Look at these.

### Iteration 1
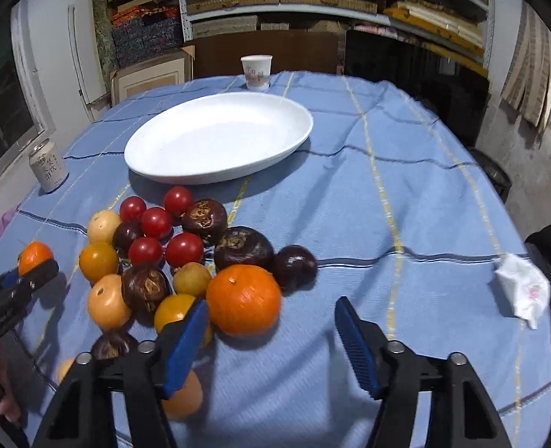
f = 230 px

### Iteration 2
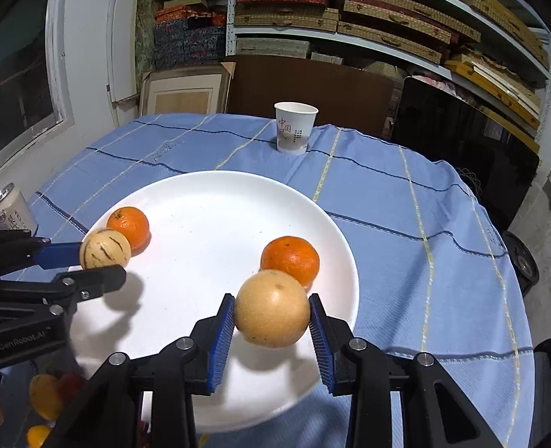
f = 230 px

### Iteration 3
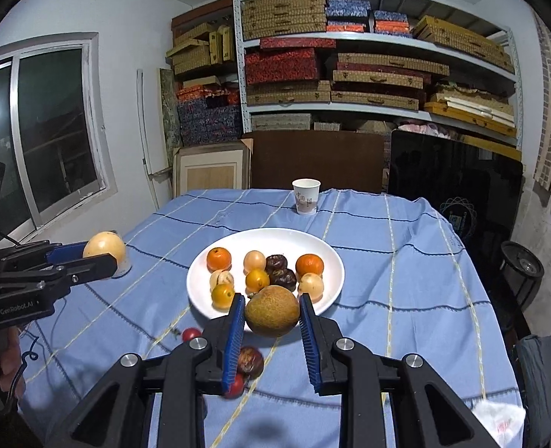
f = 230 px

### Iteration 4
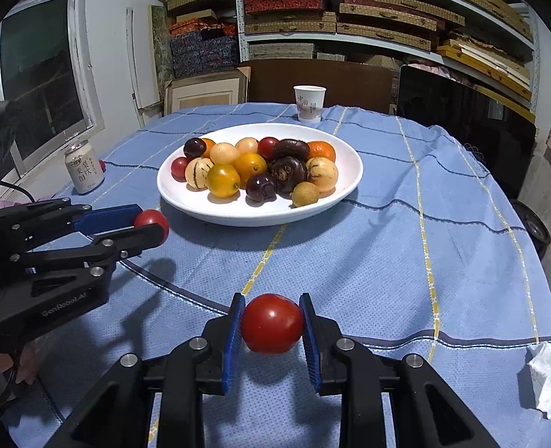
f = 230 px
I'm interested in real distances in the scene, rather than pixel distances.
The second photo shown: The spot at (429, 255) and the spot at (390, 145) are thirty-six centimetres apart.
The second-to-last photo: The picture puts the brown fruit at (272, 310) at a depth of eleven centimetres.
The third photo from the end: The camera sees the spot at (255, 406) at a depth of eleven centimetres.
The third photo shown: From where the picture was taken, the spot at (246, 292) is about thirty-six centimetres away.
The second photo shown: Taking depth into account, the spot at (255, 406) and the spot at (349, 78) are one hundred twenty-four centimetres apart.
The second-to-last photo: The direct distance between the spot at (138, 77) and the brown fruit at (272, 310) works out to one hundred eighty-two centimetres.
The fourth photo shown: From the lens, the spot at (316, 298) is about seventeen centimetres away.
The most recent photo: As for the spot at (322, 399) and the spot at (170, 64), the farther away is the spot at (170, 64).
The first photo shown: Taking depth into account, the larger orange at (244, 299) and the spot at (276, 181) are sixteen centimetres apart.
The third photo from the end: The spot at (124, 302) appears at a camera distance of seventeen centimetres.
